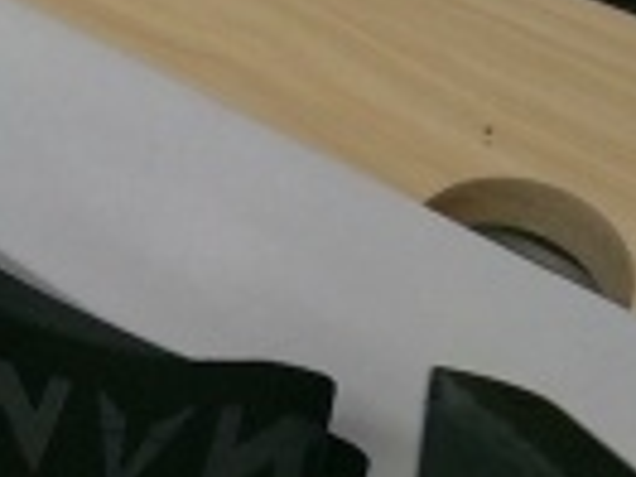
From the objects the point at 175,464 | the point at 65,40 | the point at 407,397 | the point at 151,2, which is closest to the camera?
the point at 175,464

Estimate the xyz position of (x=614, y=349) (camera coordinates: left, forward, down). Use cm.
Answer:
(-5.3, 20.9, 2.1)

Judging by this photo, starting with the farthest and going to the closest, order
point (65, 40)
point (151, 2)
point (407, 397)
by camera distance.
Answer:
point (151, 2)
point (65, 40)
point (407, 397)

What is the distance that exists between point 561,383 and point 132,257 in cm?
8.5

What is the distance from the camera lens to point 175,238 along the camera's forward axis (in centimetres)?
21.6

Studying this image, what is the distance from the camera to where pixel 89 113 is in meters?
0.235

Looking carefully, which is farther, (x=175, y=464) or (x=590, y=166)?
(x=590, y=166)

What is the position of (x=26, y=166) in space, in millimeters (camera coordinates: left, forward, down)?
(63, 225, -16)

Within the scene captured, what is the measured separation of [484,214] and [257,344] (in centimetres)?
8.3

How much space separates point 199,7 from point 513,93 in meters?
0.083

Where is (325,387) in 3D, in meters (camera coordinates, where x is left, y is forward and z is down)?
(-0.001, 0.162, 0.023)

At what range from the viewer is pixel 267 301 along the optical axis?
0.209 m

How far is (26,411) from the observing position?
0.163 m

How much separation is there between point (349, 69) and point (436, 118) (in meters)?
0.026

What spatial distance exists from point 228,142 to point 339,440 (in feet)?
0.252

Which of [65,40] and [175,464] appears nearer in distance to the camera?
[175,464]

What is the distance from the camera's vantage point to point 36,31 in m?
0.250

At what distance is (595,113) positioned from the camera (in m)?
0.273

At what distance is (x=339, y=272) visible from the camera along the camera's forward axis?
0.214 metres

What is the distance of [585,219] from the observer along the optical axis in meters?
0.257

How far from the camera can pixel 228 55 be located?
0.913ft

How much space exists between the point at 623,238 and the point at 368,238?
6.4 centimetres

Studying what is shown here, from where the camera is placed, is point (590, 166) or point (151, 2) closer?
point (590, 166)
